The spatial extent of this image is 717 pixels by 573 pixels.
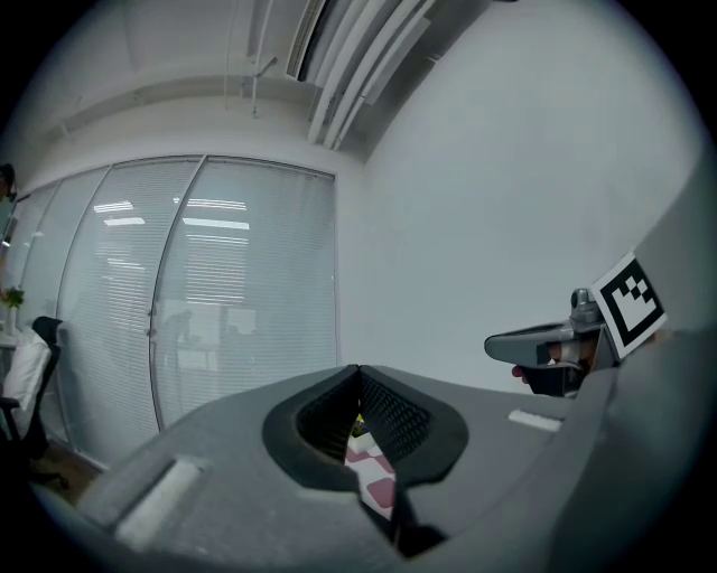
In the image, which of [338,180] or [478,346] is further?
[338,180]

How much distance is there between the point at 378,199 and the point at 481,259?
3.008 feet

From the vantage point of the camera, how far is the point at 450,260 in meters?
0.636

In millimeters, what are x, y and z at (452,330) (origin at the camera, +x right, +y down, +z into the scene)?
(363, 176, 605)

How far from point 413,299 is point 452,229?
0.366m

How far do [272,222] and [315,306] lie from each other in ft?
1.963

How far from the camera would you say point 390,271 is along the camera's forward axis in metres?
0.996

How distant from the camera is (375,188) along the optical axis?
1.232m

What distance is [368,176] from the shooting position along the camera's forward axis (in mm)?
1368

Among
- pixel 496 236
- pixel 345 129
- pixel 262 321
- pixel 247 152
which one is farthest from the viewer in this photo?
pixel 345 129

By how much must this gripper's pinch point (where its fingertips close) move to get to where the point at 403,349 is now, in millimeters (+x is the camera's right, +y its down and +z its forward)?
(223, 279, 725)

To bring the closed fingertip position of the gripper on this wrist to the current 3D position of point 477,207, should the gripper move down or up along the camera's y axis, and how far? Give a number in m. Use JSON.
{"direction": "up", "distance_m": 0.350}

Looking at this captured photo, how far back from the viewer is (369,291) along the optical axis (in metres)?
1.115

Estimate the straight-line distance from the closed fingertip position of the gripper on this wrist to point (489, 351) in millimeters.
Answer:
130

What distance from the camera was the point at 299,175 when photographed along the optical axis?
113.3 centimetres

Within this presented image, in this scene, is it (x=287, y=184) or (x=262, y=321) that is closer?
(x=262, y=321)

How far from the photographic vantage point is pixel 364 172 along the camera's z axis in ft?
4.658

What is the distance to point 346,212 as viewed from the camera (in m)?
1.206

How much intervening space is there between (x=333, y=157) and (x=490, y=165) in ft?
4.352

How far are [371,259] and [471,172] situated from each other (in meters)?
0.796

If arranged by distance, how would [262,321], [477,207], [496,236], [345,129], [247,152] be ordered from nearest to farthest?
[496,236]
[477,207]
[262,321]
[247,152]
[345,129]

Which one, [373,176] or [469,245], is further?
[373,176]

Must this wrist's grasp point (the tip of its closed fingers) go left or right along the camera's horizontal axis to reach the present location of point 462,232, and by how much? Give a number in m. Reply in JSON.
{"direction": "right", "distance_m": 0.396}

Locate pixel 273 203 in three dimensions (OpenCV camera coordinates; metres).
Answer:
(-0.572, -0.557, 0.994)

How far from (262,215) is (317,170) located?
60.9 centimetres

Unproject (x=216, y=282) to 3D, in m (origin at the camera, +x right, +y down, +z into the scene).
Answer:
(-0.766, -0.019, 0.750)

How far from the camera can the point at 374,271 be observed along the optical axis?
1.153 meters
